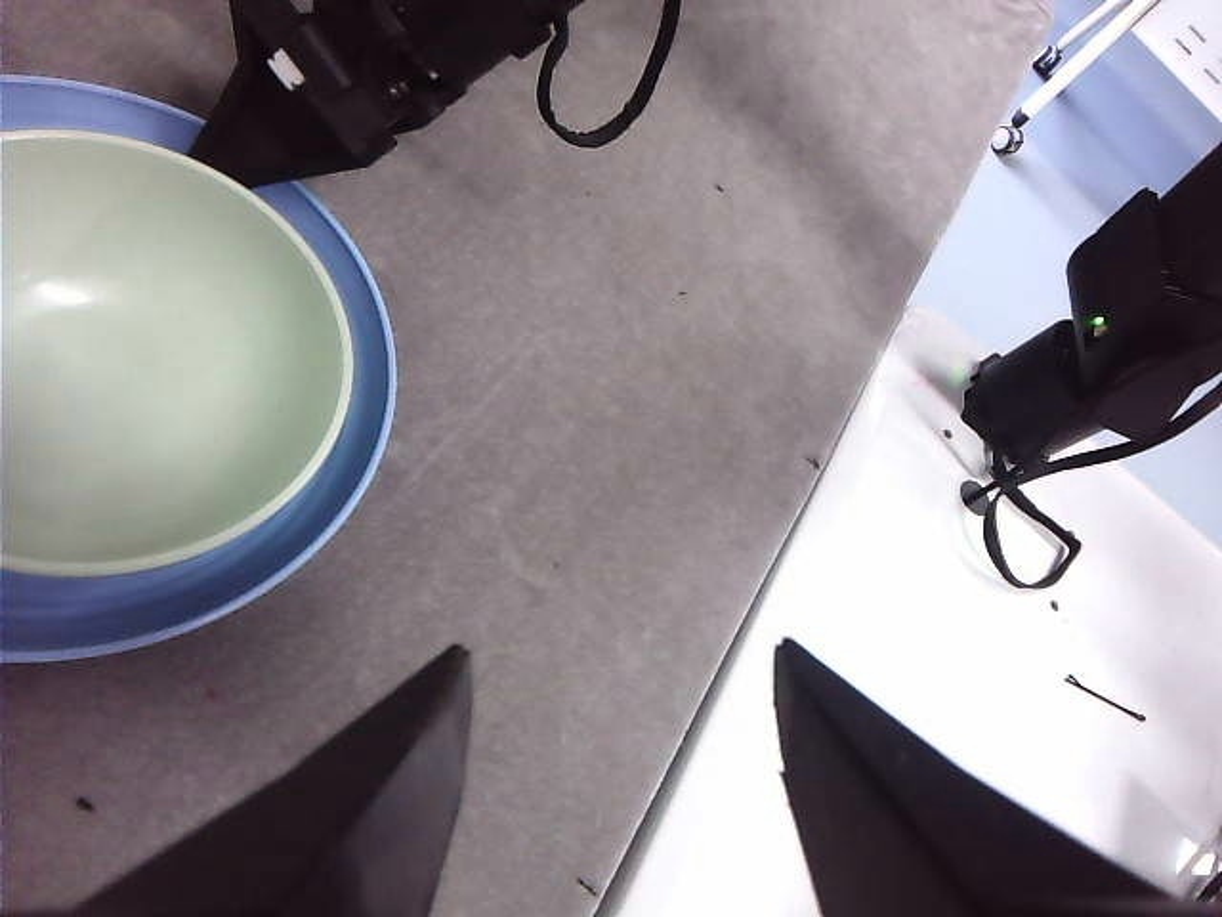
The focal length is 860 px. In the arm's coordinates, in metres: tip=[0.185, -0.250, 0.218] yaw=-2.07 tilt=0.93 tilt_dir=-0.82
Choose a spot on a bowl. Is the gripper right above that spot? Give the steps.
Bowl: at (176, 339)
Spot straight below the gripper: (392, 825)
Error right in the picture ≈ -0.097 m
Error up in the picture ≈ 0.153 m
Picture right, in the arm's axes = (cos(yaw), sin(yaw)) = (cos(-2.07), sin(-2.07)) = (-0.479, -0.878)
Picture up, in the arm's axes = (-sin(yaw), cos(yaw)) = (0.878, -0.479)
Move = error right · picture right + error up · picture up = -0.097 · (-0.479, -0.878) + 0.153 · (0.878, -0.479) = (0.181, 0.012) m
Target = tip + move = (0.185, -0.250) + (0.181, 0.012) = (0.366, -0.238) m
Distance to move = √(0.181² + 0.012²) = 0.181 m
Lined up (within 0.02 m)? 0.181 ≥ 0.02, so no
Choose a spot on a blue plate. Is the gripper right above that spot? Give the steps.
Blue plate: at (52, 619)
Spot straight below the gripper: (392, 825)
Error right in the picture ≈ -0.104 m
Error up in the picture ≈ 0.045 m
Picture right, in the arm's axes = (cos(yaw), sin(yaw)) = (cos(-2.07), sin(-2.07)) = (-0.479, -0.878)
Picture up, in the arm's axes = (-sin(yaw), cos(yaw)) = (0.878, -0.479)
Move = error right · picture right + error up · picture up = -0.104 · (-0.479, -0.878) + 0.045 · (0.878, -0.479) = (0.089, 0.070) m
Target = tip + move = (0.185, -0.250) + (0.089, 0.070) = (0.274, -0.180) m
Distance to move = √(0.089² + 0.070²) = 0.113 m
Lined up (within 0.02 m)? 0.113 ≥ 0.02, so no
